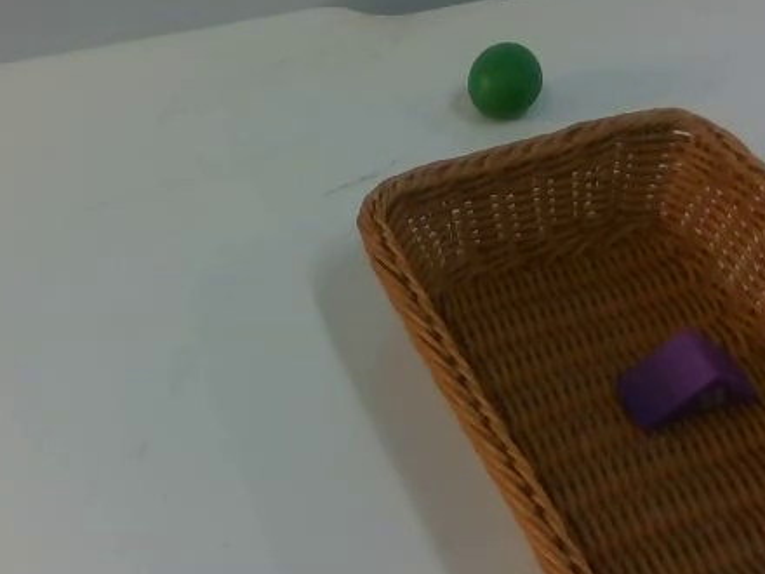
Can you estimate how wide the purple block at (x=689, y=376) actually is (inches)?
1.3
Sanity check: how long is the purple block at (x=689, y=376) really (inches)?
2.1
will need to grip the green ball at (x=506, y=77), how wide is it
(Unit: inches)
1.7
Which is the closer of the two, the purple block at (x=689, y=376) or the green ball at (x=506, y=77)?
purple block
